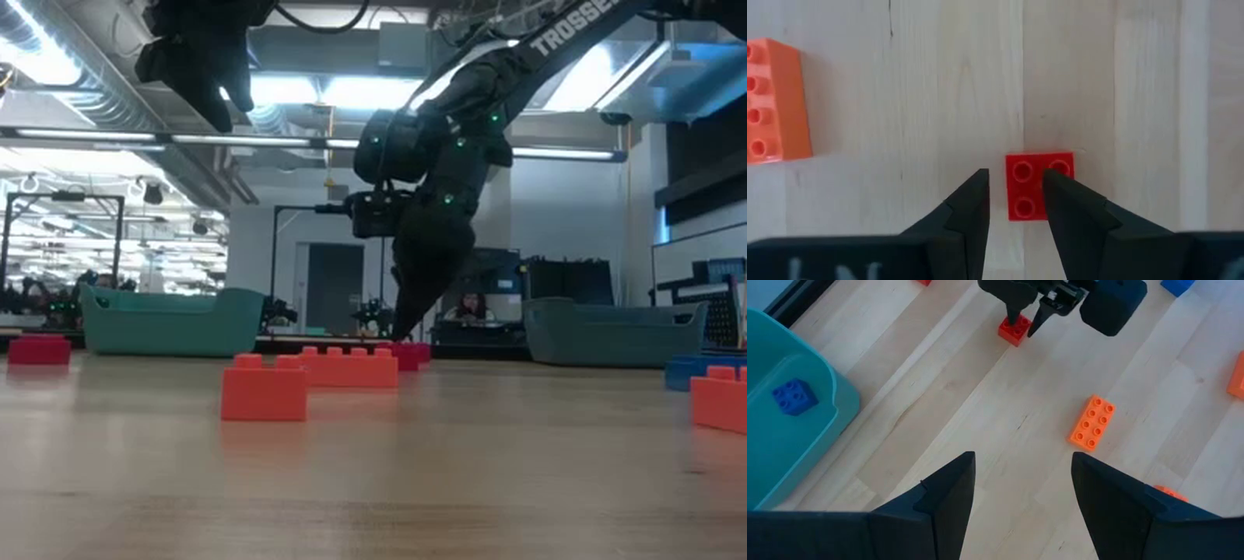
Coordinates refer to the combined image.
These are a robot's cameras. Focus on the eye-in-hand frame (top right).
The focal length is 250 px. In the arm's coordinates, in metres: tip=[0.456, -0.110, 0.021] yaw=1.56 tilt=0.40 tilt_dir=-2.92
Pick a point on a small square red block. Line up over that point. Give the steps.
Small square red block: pixel (1040, 185)
Spot straight below the gripper: (1018, 180)
Offset right in the picture ≈ 0.010 m
Offset up in the picture ≈ -0.002 m
Picture right, in the arm's axes = (cos(yaw), sin(yaw)) = (cos(1.56), sin(1.56)) = (0.011, 1.000)
Picture up, in the arm's axes = (-sin(yaw), cos(yaw)) = (-1.000, 0.011)
Move = offset right · picture right + offset up · picture up = 0.010 · (0.011, 1.000) + (-0.002) · (-1.000, 0.011) = (0.002, 0.010) m
Goal = tip + move = (0.456, -0.110) + (0.002, 0.010) = (0.458, -0.100) m
Distance to move = √(0.002² + 0.010²) = 0.010 m
Already lined up (within 0.02 m)? 0.010 < 0.02, so yes
